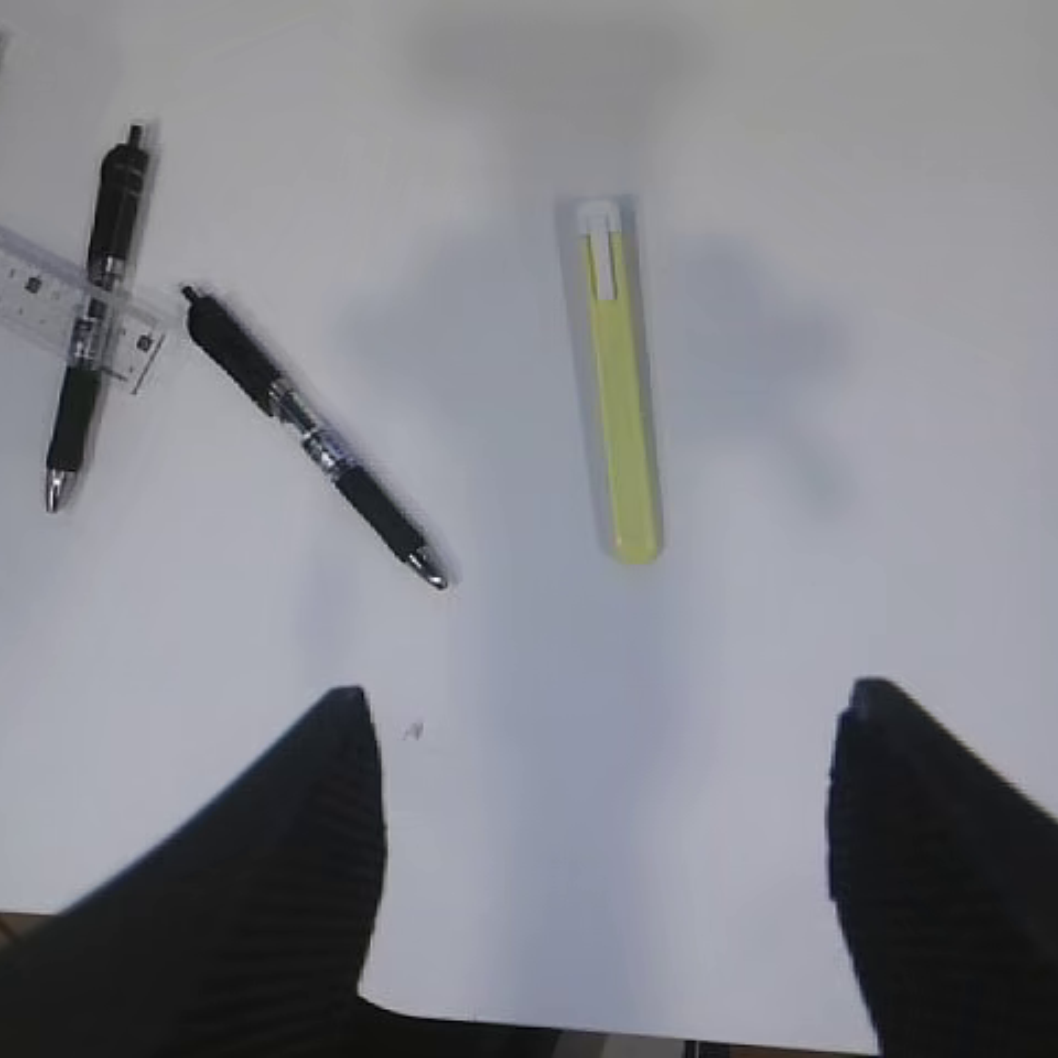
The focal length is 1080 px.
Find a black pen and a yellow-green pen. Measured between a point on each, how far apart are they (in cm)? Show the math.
Black pen: at (214, 329), depth ≈ 39.6 cm
Yellow-green pen: at (600, 219), depth ≈ 37.8 cm
Difference in the image plane ≈ 14.5 cm
Depth difference = 39.6 − 37.8 = 1.8 cm
Total distance = √(difference in the image plane² + depth difference²) = √(14.5² + 1.8²) = 14.6 cm
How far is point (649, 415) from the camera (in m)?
0.382
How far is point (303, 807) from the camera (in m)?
0.092
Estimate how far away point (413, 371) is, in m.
0.395
